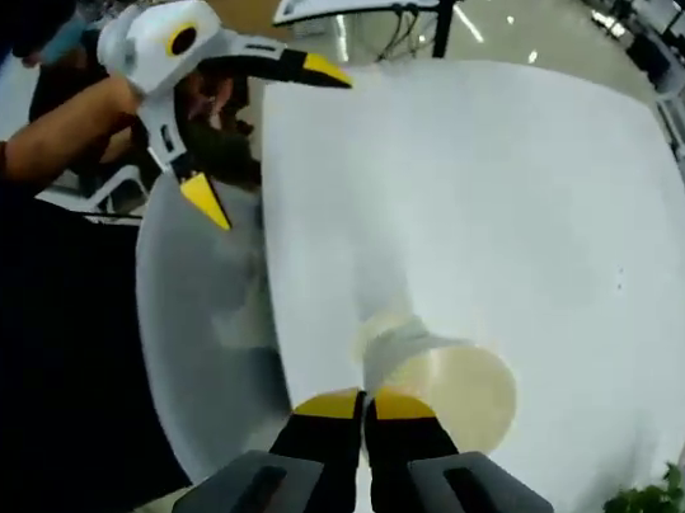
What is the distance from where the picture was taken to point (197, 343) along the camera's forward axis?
0.974 feet

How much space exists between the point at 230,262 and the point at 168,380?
18.5 centimetres

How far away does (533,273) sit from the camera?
0.322m

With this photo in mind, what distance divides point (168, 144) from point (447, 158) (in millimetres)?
364

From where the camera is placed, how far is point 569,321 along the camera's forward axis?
29.8 cm

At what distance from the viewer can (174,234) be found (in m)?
0.286

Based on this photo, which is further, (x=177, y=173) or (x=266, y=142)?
(x=266, y=142)

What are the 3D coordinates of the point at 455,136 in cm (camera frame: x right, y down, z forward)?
(17.7, -19.5, 37.4)

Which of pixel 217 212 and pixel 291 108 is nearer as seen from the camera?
pixel 217 212

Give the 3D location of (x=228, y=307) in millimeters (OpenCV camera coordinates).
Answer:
(-162, 70, 351)

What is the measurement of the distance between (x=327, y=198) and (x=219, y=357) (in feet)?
0.887

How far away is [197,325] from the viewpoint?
0.997 feet

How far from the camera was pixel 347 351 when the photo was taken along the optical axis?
34.0 centimetres

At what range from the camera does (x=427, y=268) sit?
34.5 centimetres

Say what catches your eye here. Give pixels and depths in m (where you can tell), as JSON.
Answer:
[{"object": "table cup", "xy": [389, 333]}, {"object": "grey chair", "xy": [202, 342], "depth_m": 0.305}, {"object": "held cup", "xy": [456, 394]}]

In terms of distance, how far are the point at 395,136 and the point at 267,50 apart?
0.260 meters

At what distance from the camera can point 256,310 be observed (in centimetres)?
39.1

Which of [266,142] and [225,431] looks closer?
[225,431]
